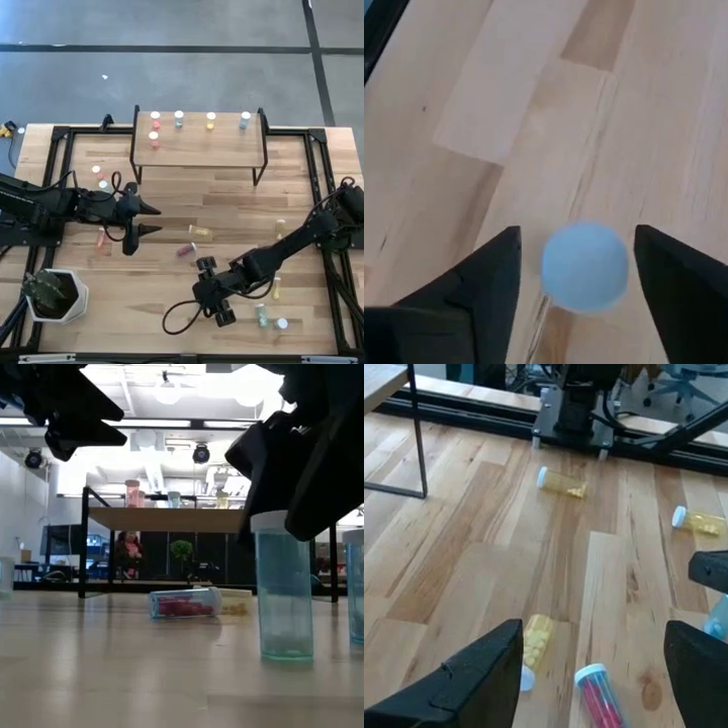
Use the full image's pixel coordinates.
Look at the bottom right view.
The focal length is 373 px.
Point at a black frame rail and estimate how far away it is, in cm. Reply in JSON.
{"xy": [485, 416], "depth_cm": 58.9}
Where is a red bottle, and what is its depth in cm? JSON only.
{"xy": [602, 706], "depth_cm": 27.3}
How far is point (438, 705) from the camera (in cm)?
5.9
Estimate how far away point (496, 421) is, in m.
0.578
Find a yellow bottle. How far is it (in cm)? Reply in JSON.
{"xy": [534, 643], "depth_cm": 32.1}
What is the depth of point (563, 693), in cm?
29.4
